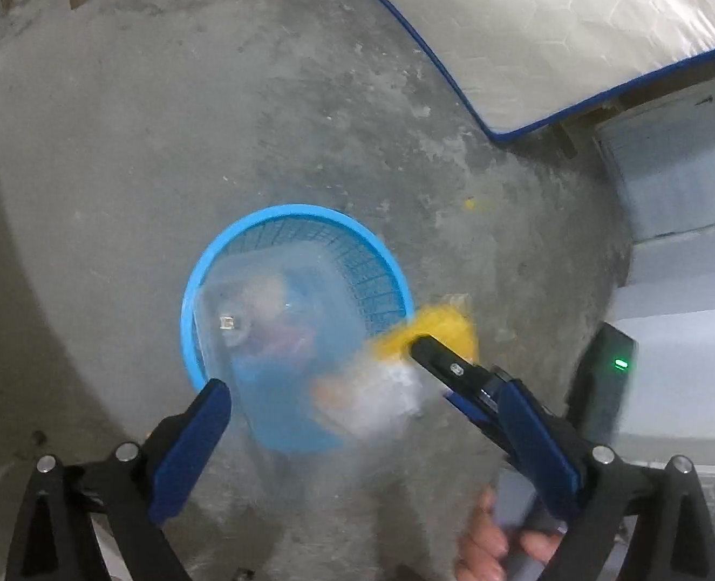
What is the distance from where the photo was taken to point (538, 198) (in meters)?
0.970

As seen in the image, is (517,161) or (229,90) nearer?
(229,90)

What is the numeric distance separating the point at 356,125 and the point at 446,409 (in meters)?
0.645

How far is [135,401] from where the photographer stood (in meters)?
0.394

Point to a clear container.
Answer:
(274, 329)

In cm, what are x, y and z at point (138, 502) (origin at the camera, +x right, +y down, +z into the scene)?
(-4.7, 4.6, 4.9)

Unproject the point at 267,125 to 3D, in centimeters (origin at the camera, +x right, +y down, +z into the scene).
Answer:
(-16.8, -30.7, 54.6)

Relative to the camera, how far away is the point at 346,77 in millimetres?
644

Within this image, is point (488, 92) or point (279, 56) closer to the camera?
point (279, 56)

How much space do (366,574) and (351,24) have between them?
1.354m

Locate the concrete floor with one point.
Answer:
(307, 92)

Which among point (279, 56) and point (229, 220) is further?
point (279, 56)

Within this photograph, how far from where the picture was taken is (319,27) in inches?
24.69

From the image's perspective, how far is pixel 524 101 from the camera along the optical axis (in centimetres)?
72.5

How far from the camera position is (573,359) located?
99.5cm

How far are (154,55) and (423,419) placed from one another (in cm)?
93.6

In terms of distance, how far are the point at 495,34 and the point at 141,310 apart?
1.020 metres

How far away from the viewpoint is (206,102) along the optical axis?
1.614ft

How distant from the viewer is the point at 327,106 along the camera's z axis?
0.612 m
